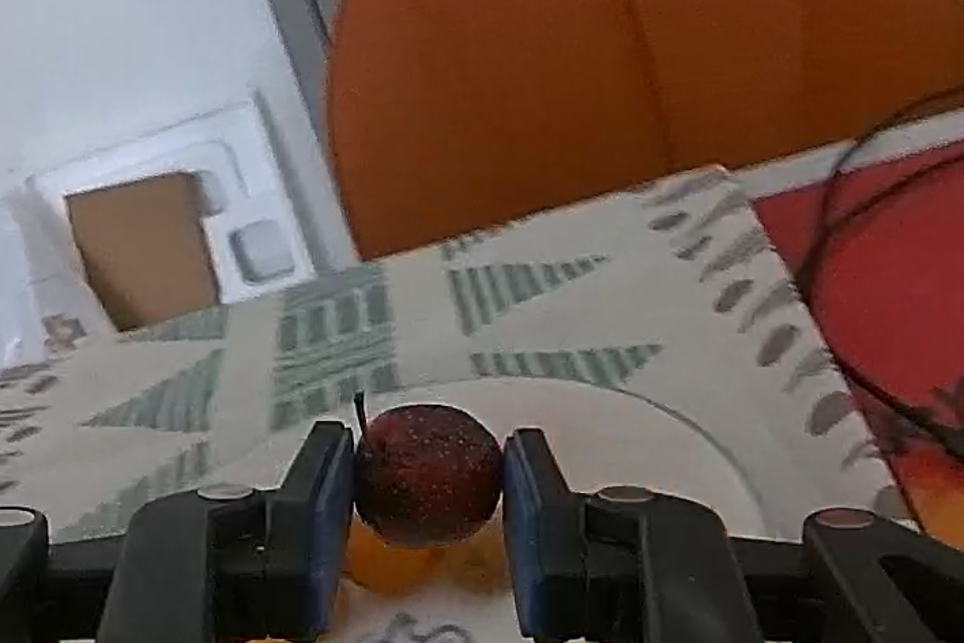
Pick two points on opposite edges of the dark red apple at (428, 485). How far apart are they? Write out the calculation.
Real size ≈ 1.8 cm
Edges: (428, 405), (428, 546)
Apparent size = 546 - 405 = 141 px
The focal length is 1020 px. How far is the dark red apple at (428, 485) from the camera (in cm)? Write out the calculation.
Depth = focal length · real size / apparent size = 1020 · 1.8 / 141 = 13.0 cm
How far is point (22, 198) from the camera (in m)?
1.684
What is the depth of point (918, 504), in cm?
27.5
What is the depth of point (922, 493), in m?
0.279
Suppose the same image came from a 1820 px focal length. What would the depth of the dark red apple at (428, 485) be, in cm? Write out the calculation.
Depth = focal length · real size / apparent size = 1820 · 1.8 / 141 = 23.2 cm
